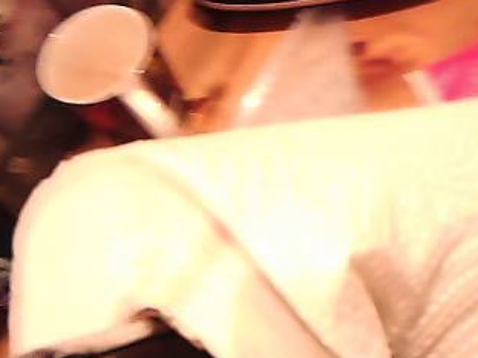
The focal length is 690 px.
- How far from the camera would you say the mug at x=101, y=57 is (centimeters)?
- Approx. 47.8 centimeters
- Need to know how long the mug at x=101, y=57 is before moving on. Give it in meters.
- Approx. 0.094 meters
